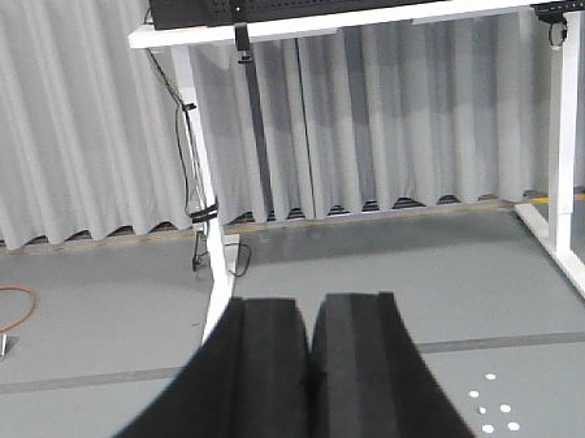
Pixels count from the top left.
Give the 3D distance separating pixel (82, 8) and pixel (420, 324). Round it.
Just about 5 feet.

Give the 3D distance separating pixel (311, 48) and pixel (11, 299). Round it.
Just about 4 feet.

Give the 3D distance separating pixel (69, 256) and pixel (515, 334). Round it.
Just about 5 feet.

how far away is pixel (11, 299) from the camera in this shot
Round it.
Pixel (11, 299) sits about 7 feet away.

